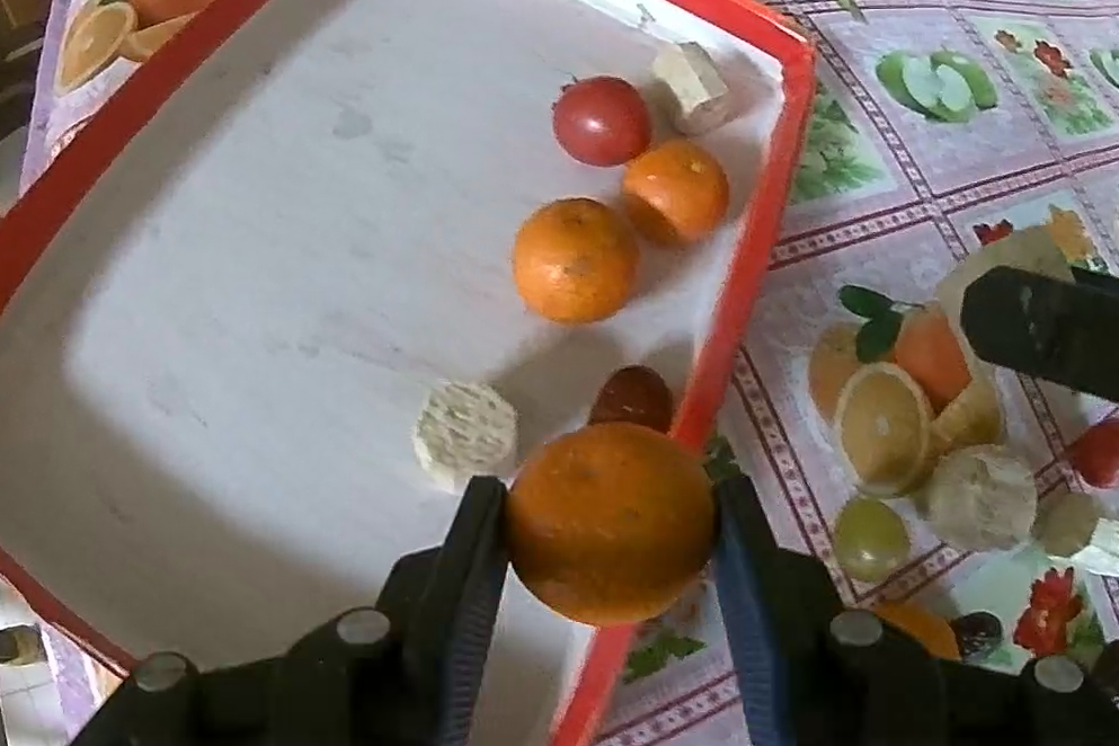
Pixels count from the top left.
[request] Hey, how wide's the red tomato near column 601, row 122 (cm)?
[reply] 3.1 cm
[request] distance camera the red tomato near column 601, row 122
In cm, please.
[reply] 21.0 cm
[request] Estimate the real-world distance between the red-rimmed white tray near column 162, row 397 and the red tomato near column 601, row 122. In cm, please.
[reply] 15.4 cm
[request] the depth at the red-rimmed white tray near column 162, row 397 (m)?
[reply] 0.163 m
